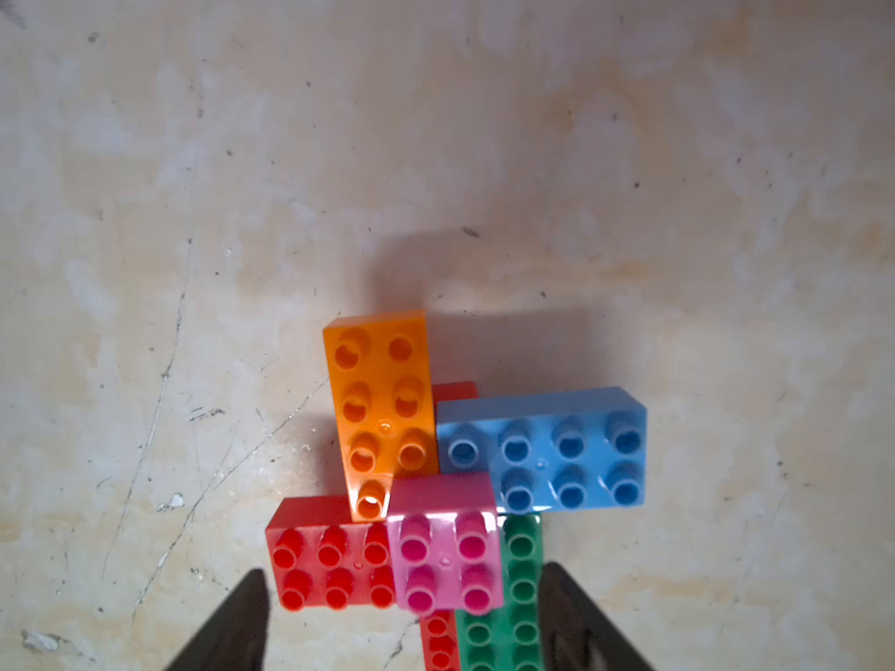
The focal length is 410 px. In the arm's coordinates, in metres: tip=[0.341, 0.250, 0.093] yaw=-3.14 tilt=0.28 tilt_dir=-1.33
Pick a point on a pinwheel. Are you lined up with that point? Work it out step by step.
Pinwheel: pixel (444, 550)
Spot straight below the gripper: (403, 542)
Offset right in the picture ≈ 0.011 m
Offset up in the picture ≈ -0.004 m
Picture right, in the arm's axes = (cos(yaw), sin(yaw)) = (cos(-3.14), sin(-3.14)) = (-1.000, -0.002)
Picture up, in the arm's axes = (-sin(yaw), cos(yaw)) = (0.002, -1.000)
Move = offset right * picture right + offset up * picture up = 0.011 * (-1.000, -0.002) + (-0.004) * (0.002, -1.000) = (-0.011, 0.004) m
New position = tip + move = (0.341, 0.250) + (-0.011, 0.004) = (0.330, 0.254) m
Distance to move = sqrt((-0.011)^2 + 0.004^2) = 0.012 m
Lined up (within 0.02 m)? 0.012 < 0.02, so yes
